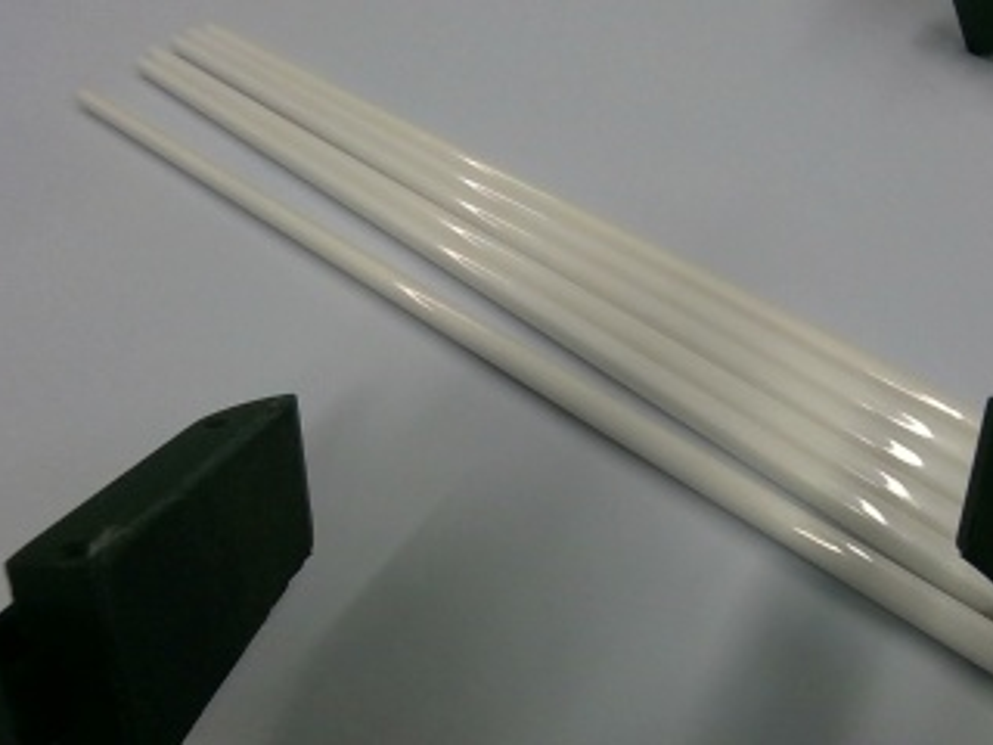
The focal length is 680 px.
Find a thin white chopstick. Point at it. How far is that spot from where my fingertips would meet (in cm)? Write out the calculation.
Where the fingertips would meet: at (631, 417), depth ≈ 11.4 cm
Thin white chopstick: at (488, 268), depth ≈ 14.2 cm
Ahead = object depth - fingertip depth = 14.2 - 11.4 = 2.8 cm
Right of the fingertips ≈ -2.8 cm
Down from the fingertips ≈ -3.0 cm
Straight-line distance = √(ahead² + right² + down²) = √(2.8² + (-2.8)² + (-3.0)²) = 5.0 cm
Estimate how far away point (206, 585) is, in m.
0.066
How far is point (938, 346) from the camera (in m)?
0.146
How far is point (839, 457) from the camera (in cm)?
12.6
